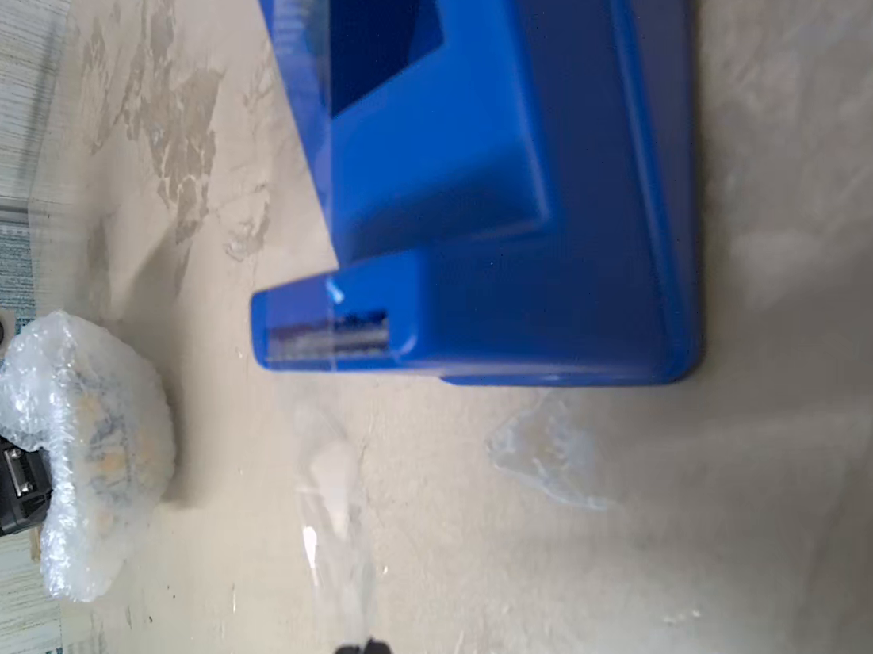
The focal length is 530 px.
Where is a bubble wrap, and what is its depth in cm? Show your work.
Location: (76, 400)
Opposite edges: (33, 321), (132, 551)
Size in the image = sqrt((132 - 33)^2 + (551 - 321)^2) = 250 px
Real size: about 12.1 cm
Depth = focal length * real size / size in the image = 530 * 12.1 / 250 = 25.7 cm
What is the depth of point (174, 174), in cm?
31.2
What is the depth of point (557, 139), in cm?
7.5
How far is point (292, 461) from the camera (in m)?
0.220
